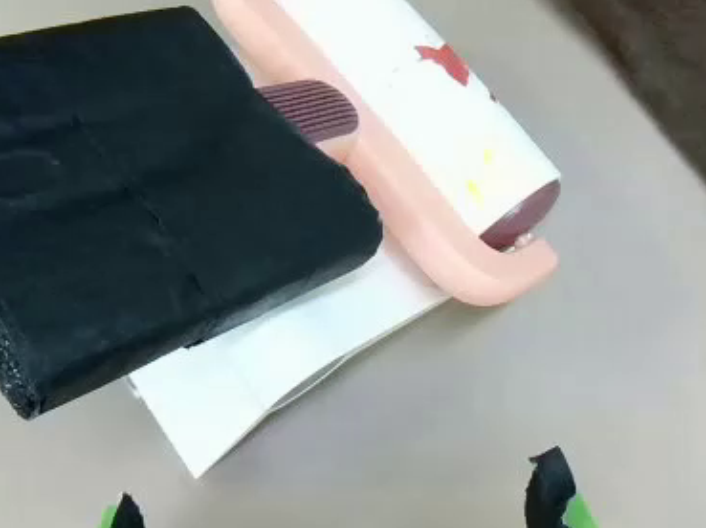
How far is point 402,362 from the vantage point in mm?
241

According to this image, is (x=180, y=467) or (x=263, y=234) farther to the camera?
(x=180, y=467)

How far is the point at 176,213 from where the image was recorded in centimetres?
12.9

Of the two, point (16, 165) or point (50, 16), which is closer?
point (16, 165)

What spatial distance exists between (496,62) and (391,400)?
0.437 feet

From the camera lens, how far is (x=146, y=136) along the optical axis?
135 millimetres

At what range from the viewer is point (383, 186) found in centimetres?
19.0

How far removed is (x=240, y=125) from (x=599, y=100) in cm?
16.2

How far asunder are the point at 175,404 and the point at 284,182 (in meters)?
0.111

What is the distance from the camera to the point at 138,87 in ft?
0.462

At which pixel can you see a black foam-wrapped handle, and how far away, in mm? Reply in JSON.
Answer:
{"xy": [119, 207], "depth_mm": 123}

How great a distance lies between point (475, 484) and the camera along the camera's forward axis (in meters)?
0.232

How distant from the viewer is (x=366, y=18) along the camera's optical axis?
20.3cm

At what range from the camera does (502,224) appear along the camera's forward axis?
0.640 feet

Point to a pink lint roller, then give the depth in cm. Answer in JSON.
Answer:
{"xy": [423, 123], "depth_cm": 19.6}

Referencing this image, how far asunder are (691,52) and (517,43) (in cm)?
7.0

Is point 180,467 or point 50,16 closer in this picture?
point 180,467

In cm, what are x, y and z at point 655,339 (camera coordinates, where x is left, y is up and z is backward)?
(-11.0, -2.7, -23.6)

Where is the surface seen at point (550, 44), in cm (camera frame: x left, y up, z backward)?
(-7.9, 8.5, -25.8)
